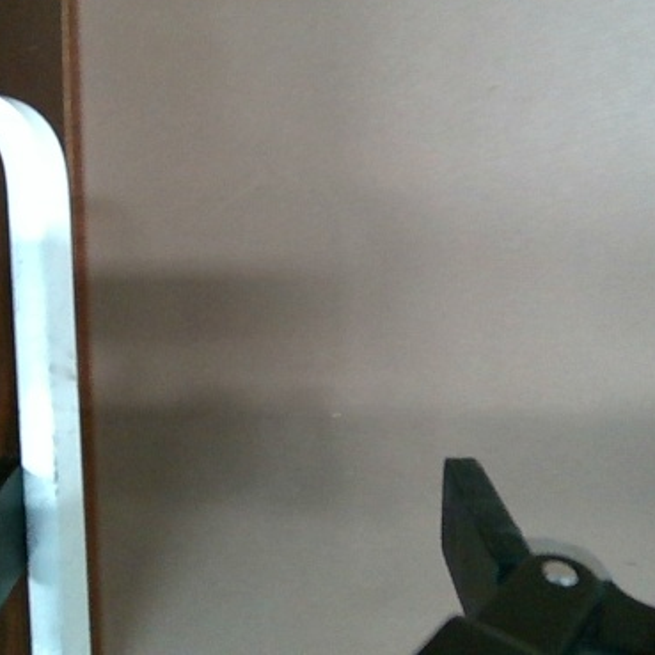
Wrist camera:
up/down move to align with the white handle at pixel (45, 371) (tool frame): 0.04 meters up
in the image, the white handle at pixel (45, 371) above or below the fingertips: above
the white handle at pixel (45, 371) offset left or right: 0.03 meters left
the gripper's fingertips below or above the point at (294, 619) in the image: above
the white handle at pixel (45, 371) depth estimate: 0.13 meters
